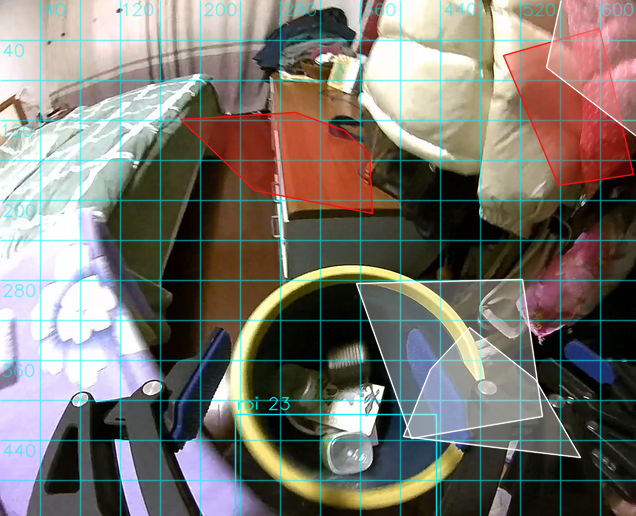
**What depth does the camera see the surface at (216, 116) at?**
Around 171.5 cm.

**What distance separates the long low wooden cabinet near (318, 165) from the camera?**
I'd say 68.2 cm.

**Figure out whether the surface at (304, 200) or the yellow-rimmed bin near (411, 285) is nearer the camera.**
The yellow-rimmed bin near (411, 285), by the look of it.

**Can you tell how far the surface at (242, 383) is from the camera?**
Maybe 19.7 cm.

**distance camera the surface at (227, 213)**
145.6 cm, roughly.

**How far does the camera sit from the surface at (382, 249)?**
65.8 cm.

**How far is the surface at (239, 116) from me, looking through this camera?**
About 247.3 cm.

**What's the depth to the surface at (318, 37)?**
153.1 cm, roughly.

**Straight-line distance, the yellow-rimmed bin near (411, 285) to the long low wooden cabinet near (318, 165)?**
Around 49.1 cm, point to point.

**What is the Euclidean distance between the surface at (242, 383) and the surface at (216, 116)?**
Somewhere around 201.4 cm.

